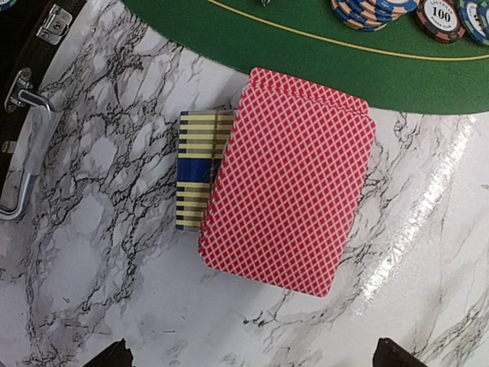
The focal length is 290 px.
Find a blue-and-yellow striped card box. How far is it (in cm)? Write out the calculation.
Position in the image: (204, 130)
Edges: (201, 219), (207, 111)
Size in pixels = √((207 − 201)² + (219 − 111)²) = 108 px
True size ≈ 5.7 cm
Distance = focal length × true size ÷ size in pixels = 290 × 5.7 ÷ 108 = 15.3 cm
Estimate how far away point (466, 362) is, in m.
0.16
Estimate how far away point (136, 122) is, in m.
0.17
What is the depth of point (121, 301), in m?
0.19
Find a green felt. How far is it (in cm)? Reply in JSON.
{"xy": [394, 83], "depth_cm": 14.7}
